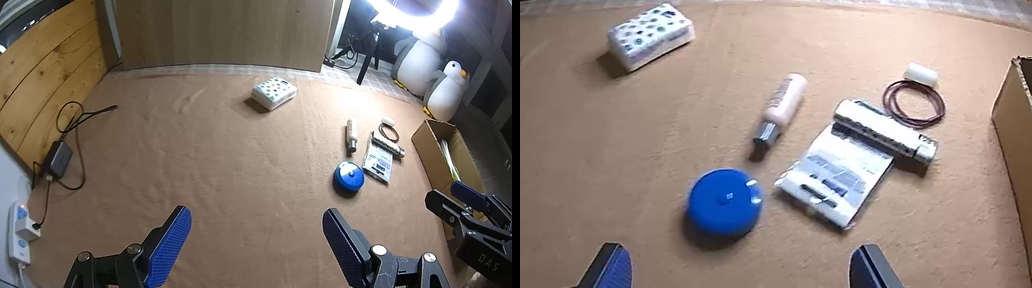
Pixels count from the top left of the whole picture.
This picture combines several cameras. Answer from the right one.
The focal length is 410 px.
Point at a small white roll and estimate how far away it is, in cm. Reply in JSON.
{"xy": [921, 74], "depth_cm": 33.1}
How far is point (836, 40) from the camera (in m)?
0.39
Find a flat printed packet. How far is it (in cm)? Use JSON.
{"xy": [835, 180], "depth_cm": 27.9}
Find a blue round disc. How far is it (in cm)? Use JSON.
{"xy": [725, 202], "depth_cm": 27.0}
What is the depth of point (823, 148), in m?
0.30
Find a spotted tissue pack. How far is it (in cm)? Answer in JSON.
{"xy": [652, 34], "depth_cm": 38.1}
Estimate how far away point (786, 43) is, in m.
0.39
